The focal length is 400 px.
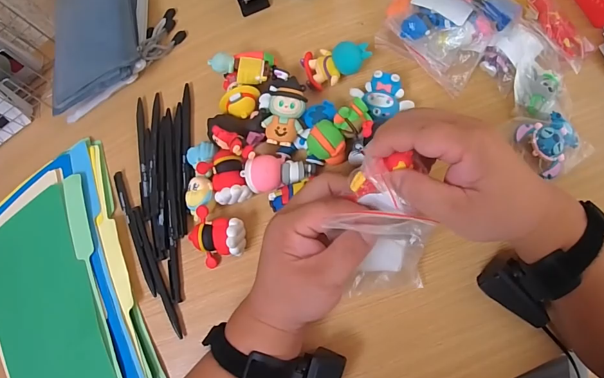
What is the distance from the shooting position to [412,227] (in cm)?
26.5

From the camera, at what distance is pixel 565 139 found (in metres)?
0.308

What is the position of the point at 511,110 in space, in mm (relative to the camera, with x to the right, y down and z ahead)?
(202, -81, 344)

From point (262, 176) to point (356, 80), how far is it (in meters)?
0.132

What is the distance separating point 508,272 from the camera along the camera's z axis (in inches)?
11.08

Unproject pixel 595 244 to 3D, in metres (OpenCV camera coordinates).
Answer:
(0.212, 0.037, 0.228)

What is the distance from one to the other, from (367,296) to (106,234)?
28.0cm

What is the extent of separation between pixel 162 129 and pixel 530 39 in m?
0.390

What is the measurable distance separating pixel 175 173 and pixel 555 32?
422mm

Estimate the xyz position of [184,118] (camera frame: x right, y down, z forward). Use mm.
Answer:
(-127, -76, 407)

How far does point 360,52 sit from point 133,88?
26.9cm

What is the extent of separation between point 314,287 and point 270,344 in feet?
0.211

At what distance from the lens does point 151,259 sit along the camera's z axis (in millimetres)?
378

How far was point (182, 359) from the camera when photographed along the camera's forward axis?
356 mm

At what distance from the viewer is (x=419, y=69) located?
0.371 m

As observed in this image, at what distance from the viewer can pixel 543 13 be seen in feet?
1.087

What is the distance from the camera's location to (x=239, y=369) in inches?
11.08

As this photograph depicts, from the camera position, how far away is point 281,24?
1.370 ft
